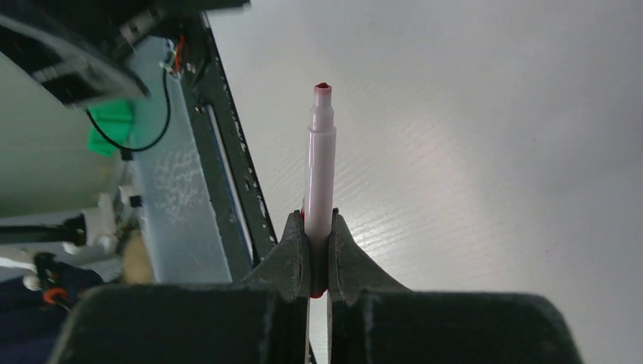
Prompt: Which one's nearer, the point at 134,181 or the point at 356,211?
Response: Looks like the point at 356,211.

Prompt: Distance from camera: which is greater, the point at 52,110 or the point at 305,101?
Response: The point at 52,110, by depth.

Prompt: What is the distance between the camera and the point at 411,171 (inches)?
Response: Looks like 8.3 inches.

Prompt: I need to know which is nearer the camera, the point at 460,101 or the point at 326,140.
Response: The point at 326,140, by the look of it.

